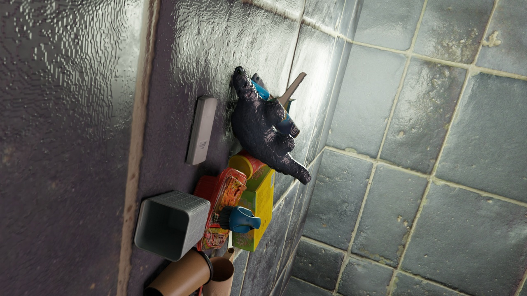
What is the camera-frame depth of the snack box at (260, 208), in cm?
105.0
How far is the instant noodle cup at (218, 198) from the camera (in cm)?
84.6
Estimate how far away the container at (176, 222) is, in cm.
67.1
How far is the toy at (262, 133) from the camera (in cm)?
89.3
